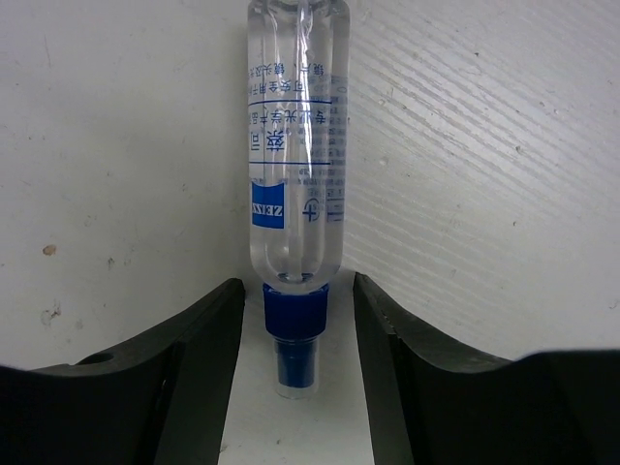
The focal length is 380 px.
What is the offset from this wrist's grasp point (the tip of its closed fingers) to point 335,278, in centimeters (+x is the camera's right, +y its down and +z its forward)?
(1.5, -0.2, 0.2)

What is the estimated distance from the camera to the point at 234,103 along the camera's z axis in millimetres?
139

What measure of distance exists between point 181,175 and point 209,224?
0.069ft

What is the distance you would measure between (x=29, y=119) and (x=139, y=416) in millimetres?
132

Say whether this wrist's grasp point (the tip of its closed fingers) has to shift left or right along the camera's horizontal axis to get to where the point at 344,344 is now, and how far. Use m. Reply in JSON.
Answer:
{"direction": "right", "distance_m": 0.019}

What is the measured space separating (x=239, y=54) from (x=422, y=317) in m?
0.122

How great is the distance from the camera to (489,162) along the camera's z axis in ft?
0.466

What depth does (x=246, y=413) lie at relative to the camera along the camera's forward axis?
163mm

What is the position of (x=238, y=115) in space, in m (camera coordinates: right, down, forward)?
(-0.027, -0.044, 0.139)

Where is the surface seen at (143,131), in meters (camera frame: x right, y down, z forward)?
(-0.062, -0.038, 0.141)

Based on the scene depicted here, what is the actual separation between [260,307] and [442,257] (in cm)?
7.5

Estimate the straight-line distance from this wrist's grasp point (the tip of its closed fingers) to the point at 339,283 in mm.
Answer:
16

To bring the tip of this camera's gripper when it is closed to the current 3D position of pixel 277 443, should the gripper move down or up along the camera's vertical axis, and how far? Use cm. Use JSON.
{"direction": "down", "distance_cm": 7.2}

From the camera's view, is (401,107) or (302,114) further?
(401,107)

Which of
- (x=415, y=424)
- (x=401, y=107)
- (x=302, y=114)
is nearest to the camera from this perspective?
(x=415, y=424)

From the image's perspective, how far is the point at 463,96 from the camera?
13.8 cm

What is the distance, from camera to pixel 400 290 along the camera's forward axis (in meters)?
0.152

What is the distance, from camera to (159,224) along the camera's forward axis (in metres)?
0.147

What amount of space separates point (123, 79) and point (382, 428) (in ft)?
0.462

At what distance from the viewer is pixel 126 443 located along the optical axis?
0.061m

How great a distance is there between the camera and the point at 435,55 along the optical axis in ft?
0.443

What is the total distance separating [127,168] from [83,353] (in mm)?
80

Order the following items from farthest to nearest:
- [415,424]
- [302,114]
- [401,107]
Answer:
1. [401,107]
2. [302,114]
3. [415,424]

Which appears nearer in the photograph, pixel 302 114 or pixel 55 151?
pixel 302 114

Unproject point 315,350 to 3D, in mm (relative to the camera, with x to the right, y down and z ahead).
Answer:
(1, 41, 137)

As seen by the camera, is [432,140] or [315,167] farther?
[432,140]

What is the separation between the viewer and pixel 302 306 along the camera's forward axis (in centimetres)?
12.7
